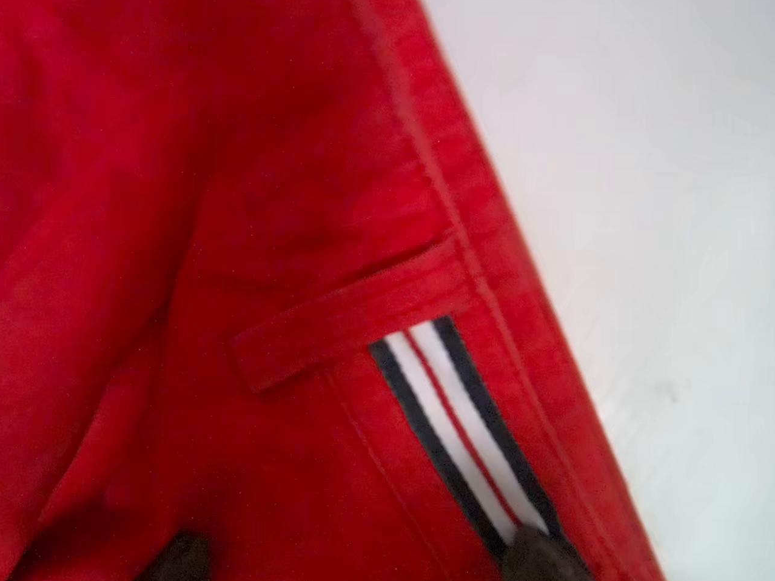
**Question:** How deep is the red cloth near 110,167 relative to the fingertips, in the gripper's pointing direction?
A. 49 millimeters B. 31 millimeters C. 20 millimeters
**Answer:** B

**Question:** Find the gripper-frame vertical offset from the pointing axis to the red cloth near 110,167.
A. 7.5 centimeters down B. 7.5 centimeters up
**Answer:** B

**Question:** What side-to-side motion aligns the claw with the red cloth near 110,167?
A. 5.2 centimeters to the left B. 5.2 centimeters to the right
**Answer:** A

